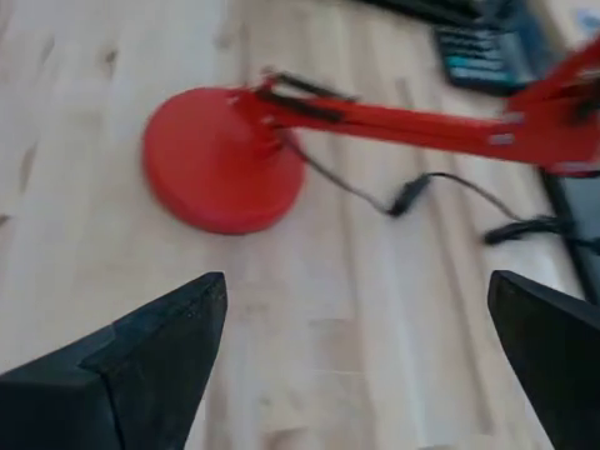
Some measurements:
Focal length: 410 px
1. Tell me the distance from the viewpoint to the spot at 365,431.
319mm
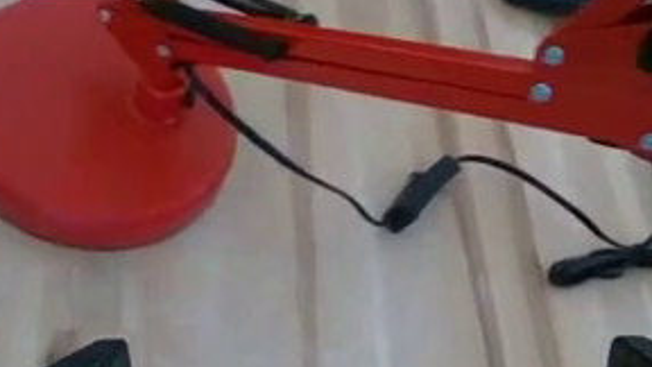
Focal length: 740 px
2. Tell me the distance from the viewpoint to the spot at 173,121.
394mm
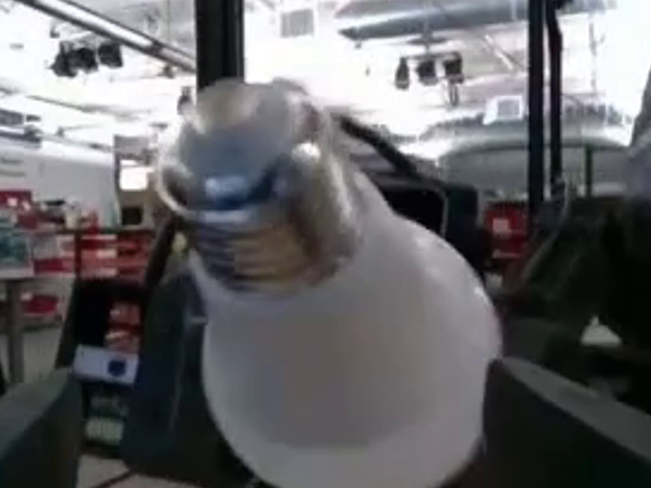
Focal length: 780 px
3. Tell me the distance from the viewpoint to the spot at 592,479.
85mm
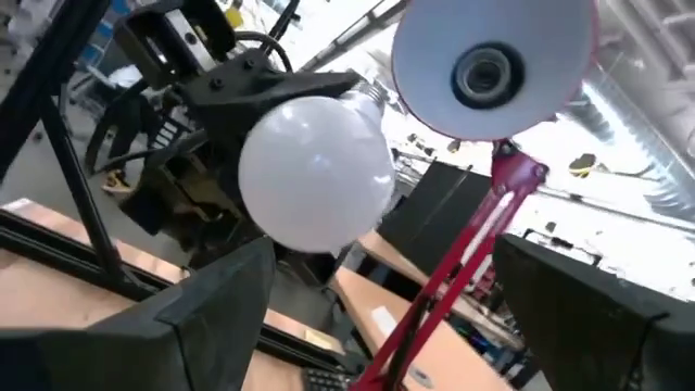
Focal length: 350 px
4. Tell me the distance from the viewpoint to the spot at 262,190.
126mm
